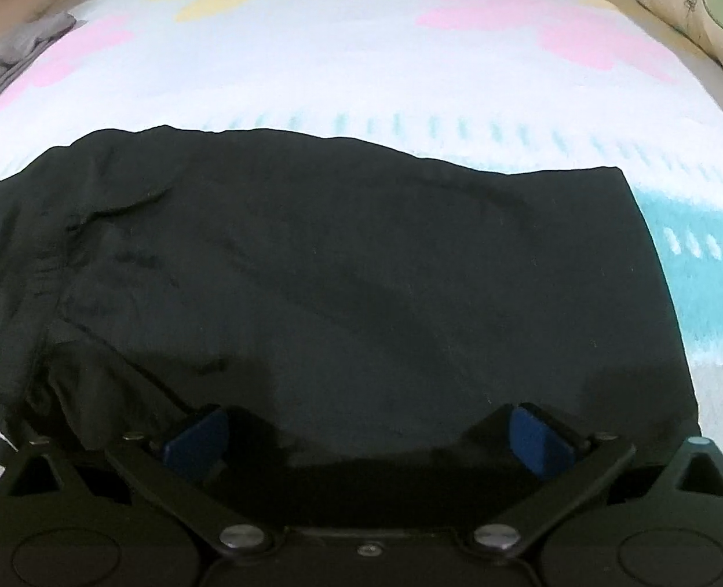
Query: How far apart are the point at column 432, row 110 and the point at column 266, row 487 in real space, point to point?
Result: Approximately 23.7 cm.
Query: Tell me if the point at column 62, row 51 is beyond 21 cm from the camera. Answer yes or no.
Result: Yes
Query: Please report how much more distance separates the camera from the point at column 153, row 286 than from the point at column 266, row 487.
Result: By about 3.7 cm.
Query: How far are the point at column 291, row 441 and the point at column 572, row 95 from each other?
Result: I'd say 31.1 cm.
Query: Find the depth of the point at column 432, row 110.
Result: The camera is 26.0 cm from the point at column 432, row 110.
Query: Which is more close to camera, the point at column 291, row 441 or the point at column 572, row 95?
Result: The point at column 291, row 441 sits closer.
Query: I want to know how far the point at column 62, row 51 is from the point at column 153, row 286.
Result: I get 49.8 cm.
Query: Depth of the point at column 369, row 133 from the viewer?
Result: It's 24.6 cm away.
